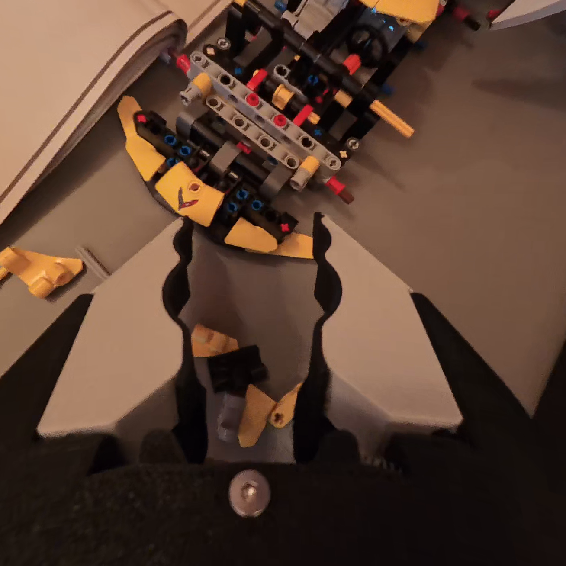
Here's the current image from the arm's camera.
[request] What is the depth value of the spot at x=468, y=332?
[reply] 19.8cm, roughly.
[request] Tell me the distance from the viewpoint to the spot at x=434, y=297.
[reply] Depth: 19.6cm.
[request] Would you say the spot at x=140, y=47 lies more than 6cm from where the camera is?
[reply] yes
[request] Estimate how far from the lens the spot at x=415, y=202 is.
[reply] Close to 20.3cm.
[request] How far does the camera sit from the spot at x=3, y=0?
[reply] Close to 14.1cm.
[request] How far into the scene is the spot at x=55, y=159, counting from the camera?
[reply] The spot at x=55, y=159 sits about 14.6cm away.
